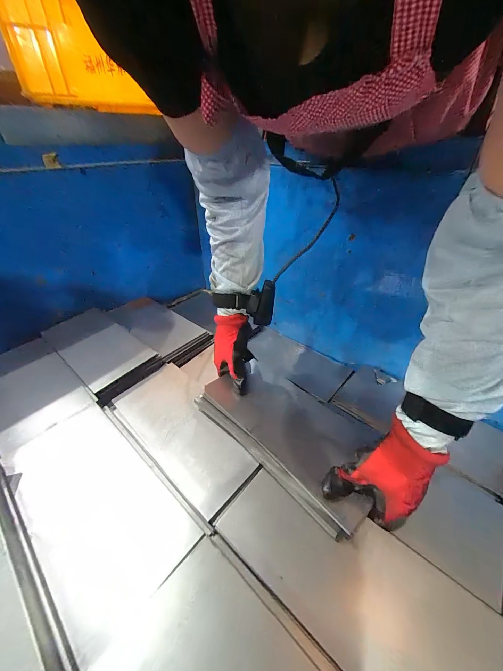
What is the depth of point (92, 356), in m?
0.528
